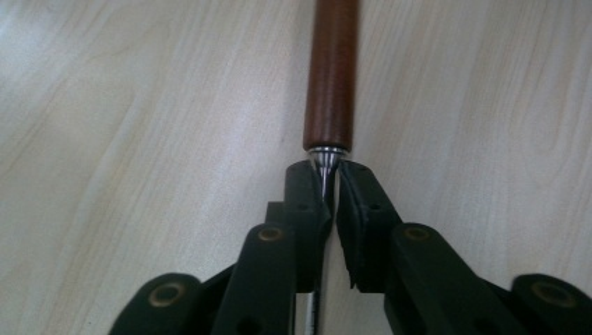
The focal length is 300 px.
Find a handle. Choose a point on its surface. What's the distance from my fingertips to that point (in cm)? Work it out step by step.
Where the fingertips would meet: at (323, 184), depth: about 11.2 cm
Handle: at (331, 76), depth: about 9.9 cm
Ahead = object depth - fingertip depth = 9.9 - 11.2 = -1.3 cm
Right of the fingertips: about 0.1 cm
Down from the fingertips: about -3.6 cm
Distance = sqrt(ahead^2 + right^2 + down^2) = sqrt((-1.3)^2 + 0.1^2 + (-3.6)^2) = 3.8 cm
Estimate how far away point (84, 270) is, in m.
0.107
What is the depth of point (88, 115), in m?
0.117
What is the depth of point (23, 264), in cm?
10.7
